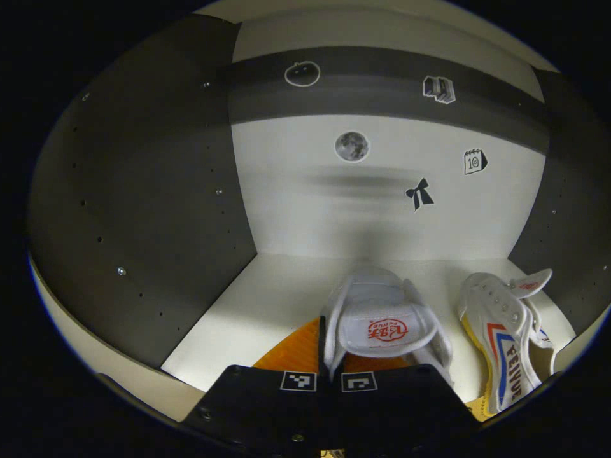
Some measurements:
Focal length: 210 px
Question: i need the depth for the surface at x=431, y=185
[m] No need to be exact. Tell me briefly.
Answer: The camera is separated from the surface at x=431, y=185 by 0.22 m.

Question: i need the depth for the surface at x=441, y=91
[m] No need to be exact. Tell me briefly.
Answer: The camera is separated from the surface at x=441, y=91 by 0.14 m.

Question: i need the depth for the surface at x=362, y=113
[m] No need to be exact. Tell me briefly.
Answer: The camera is separated from the surface at x=362, y=113 by 0.18 m.

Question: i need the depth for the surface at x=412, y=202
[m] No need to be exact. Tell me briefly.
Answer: The camera is separated from the surface at x=412, y=202 by 0.24 m.

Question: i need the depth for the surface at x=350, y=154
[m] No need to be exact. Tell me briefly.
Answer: The camera is separated from the surface at x=350, y=154 by 0.22 m.

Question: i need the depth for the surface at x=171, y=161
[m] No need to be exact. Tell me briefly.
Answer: The camera is separated from the surface at x=171, y=161 by 0.15 m.

